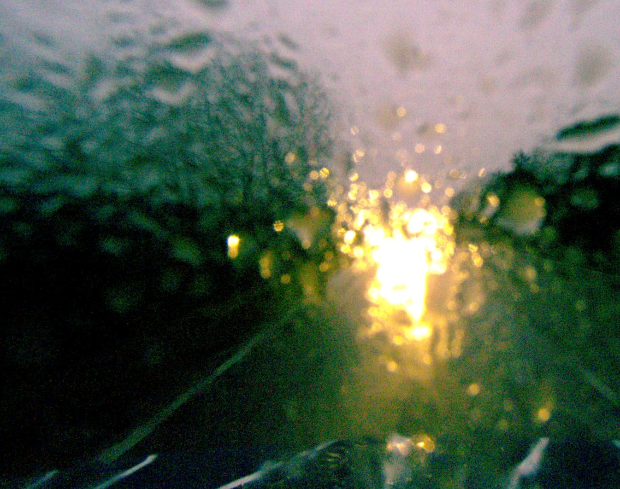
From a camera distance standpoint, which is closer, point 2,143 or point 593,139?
point 593,139

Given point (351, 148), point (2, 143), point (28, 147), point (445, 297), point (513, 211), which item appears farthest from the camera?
point (351, 148)

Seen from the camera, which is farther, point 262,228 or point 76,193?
point 262,228

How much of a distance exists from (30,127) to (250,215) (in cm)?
1588

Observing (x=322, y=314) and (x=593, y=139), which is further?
(x=593, y=139)

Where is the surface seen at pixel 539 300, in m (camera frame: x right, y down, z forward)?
(4.83, 1.22, 8.09)

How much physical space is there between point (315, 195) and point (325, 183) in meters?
3.92

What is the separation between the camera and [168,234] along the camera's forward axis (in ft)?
104

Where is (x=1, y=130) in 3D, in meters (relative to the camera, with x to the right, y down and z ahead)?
(-17.58, -6.76, 29.32)

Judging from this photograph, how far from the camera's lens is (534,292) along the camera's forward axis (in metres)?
9.09

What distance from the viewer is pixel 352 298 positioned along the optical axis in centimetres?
969

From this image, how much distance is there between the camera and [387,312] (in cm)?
784

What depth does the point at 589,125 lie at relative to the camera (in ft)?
72.3

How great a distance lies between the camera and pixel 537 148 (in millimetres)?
35800

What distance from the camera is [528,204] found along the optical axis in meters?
32.4

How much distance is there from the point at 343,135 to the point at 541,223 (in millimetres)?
19382

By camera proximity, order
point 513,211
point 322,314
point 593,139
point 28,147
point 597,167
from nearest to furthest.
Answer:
point 322,314, point 597,167, point 593,139, point 28,147, point 513,211

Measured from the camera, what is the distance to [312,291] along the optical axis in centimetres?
1105

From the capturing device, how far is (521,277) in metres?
11.5

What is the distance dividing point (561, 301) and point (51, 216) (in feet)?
82.4

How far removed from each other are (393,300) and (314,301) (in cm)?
185

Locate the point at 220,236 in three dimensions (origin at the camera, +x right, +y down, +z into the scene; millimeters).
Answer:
(-6836, -672, 36966)

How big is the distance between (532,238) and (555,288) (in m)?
22.2
